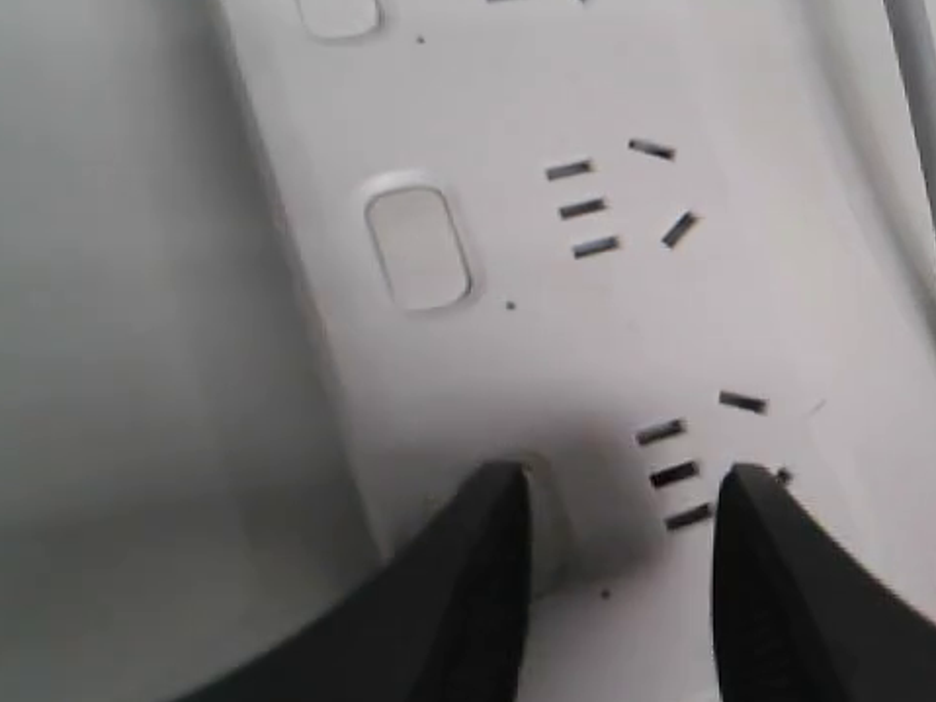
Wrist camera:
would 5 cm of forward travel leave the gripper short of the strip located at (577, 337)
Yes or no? no
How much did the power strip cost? The photo doesn't show what the power strip cost, so I can't tell.
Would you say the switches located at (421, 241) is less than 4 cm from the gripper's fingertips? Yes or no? no
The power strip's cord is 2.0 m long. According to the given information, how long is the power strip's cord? The power strip's cord is 2.0 m long.
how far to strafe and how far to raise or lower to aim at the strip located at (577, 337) left 0.6 cm, up 2.1 cm
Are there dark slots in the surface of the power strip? Yes, the power strip has dark slots in its surface.
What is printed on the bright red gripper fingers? The gripper fingers are black, not red.
